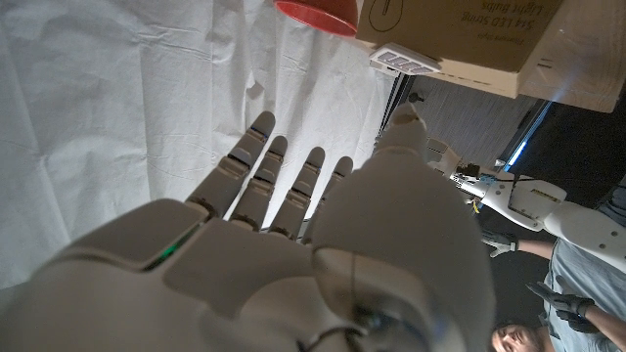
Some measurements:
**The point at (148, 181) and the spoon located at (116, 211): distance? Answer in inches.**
There isn't a spoon in this view.

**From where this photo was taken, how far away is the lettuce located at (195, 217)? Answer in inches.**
No lettuce in view, so I can't say.

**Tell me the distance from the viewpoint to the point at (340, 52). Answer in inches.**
34.8 in, roughly.

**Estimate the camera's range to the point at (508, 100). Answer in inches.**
I'd say 63.8 in.

